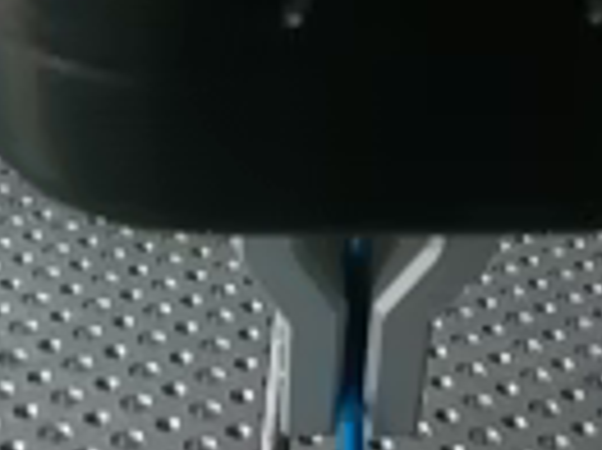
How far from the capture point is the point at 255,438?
0.389 meters

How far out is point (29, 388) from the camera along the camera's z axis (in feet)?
1.315

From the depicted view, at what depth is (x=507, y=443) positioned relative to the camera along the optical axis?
15.82 inches

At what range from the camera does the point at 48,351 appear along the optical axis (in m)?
0.429

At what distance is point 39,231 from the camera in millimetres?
507

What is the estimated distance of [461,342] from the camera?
1.517 feet

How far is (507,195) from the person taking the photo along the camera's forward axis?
90 mm

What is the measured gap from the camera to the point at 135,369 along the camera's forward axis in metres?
0.422
